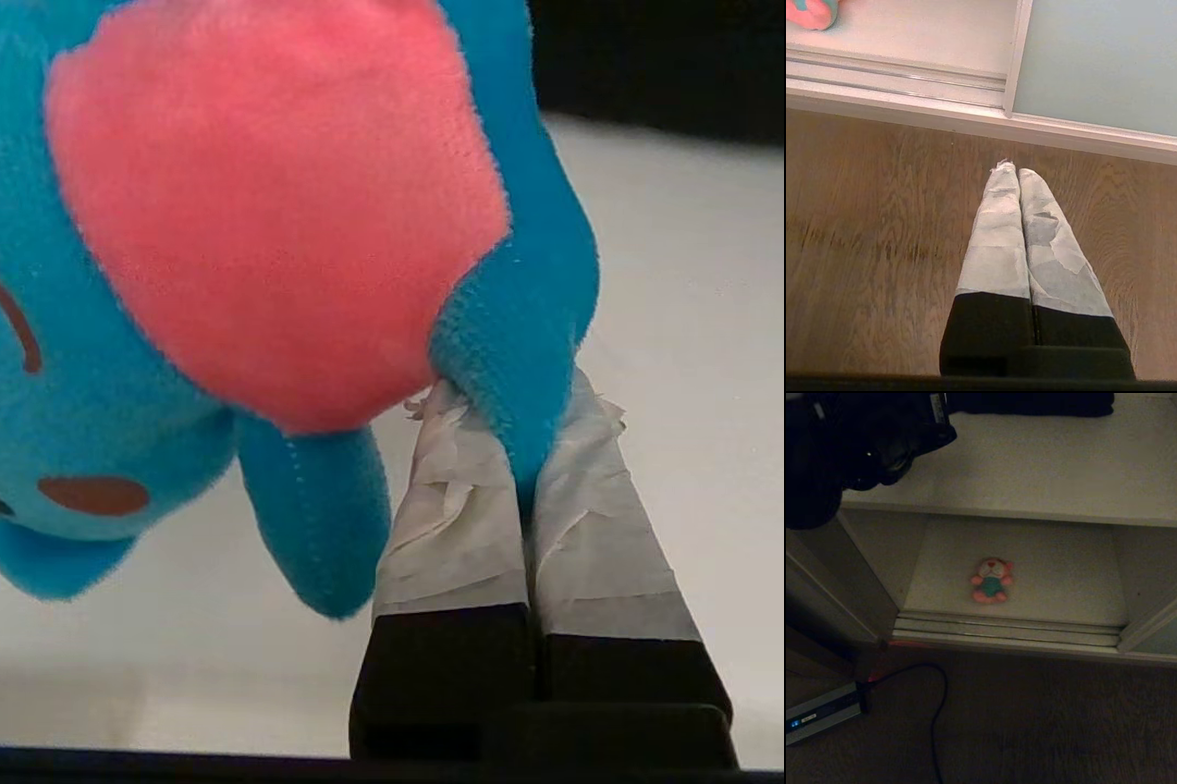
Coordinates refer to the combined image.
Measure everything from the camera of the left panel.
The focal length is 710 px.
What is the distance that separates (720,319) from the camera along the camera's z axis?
379 mm

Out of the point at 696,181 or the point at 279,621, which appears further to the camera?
the point at 696,181

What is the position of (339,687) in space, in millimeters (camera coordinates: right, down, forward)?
(-18, 103, 247)

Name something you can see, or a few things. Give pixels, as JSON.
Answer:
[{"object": "pink-red belly", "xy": [261, 207]}]

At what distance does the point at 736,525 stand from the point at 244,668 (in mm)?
211

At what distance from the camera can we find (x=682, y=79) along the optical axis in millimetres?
469

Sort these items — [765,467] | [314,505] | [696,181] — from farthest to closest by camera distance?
[696,181]
[765,467]
[314,505]

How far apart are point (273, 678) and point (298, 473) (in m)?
0.153

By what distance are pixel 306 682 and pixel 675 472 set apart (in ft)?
0.600

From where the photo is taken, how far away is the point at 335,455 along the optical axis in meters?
0.126

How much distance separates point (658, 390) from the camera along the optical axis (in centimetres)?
34.4

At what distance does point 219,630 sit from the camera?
26.0cm

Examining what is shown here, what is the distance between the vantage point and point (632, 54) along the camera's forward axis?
1.521 ft

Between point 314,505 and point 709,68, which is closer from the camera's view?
point 314,505

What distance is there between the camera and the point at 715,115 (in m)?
0.477

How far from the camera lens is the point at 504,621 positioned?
0.080 metres

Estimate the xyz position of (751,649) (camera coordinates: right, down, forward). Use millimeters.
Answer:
(139, 100, 264)

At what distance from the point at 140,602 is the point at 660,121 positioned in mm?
441
